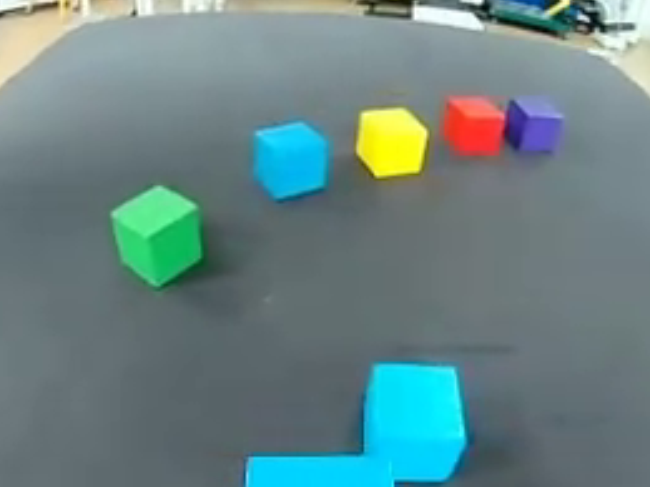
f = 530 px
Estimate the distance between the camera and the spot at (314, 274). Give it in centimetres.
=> It's about 24.9 centimeters away.
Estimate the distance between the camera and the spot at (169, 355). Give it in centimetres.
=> It's about 20.7 centimeters away.
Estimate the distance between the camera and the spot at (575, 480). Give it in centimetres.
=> It's about 17.0 centimeters away.
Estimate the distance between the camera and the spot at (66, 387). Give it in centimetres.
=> It's about 19.1 centimeters away.
